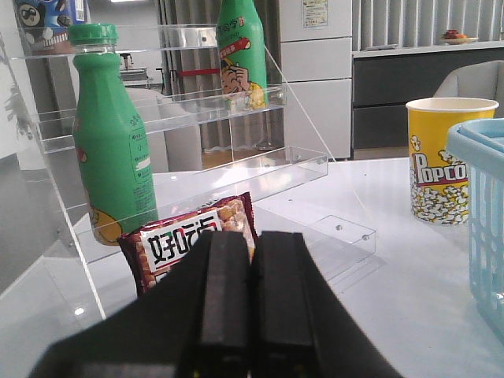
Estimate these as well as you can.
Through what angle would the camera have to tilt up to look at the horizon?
20°
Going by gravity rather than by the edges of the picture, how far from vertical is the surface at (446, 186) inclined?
5°
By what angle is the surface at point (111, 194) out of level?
88°
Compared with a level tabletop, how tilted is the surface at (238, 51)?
86°
